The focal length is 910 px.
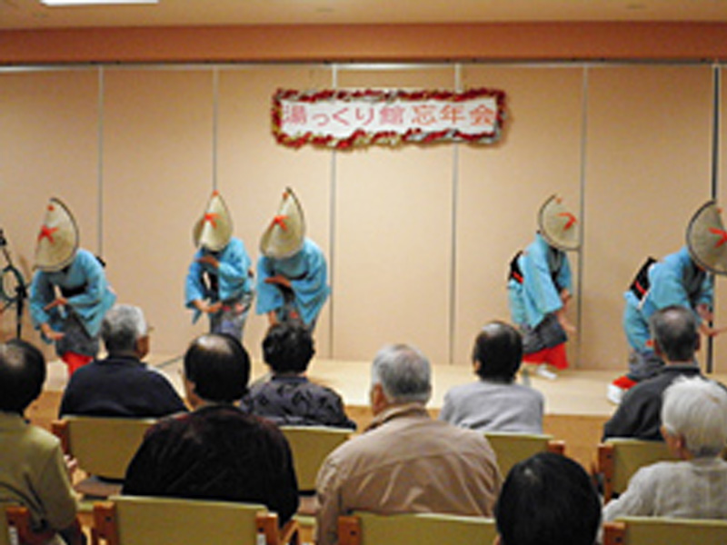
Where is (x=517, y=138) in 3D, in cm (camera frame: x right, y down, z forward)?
(114, -99, 669)

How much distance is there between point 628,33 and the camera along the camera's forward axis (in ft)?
20.9

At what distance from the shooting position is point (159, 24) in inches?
265

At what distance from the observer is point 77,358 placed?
5543mm

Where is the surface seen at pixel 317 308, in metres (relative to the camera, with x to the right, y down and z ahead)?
(-0.30, 0.23, 5.82)

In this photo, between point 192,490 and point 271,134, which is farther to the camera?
point 271,134

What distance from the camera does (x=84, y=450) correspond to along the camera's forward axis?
2979 mm

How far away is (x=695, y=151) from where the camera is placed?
21.3ft

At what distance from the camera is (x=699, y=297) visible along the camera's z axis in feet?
17.4

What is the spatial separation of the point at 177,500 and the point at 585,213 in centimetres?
514

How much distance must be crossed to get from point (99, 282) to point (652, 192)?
12.8ft

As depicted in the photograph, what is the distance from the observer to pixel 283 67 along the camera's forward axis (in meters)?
6.91

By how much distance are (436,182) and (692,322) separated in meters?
3.79

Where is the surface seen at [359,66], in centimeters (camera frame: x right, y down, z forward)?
(-3, -154, 679)

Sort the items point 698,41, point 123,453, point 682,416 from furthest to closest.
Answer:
point 698,41, point 123,453, point 682,416

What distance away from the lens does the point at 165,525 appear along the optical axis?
2.03 metres

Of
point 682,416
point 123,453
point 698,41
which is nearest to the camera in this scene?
point 682,416

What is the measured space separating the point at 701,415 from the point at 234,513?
109 cm

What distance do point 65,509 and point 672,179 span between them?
5.37 metres

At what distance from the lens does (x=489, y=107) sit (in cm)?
666

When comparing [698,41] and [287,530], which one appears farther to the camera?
[698,41]

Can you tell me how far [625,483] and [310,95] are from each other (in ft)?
15.3
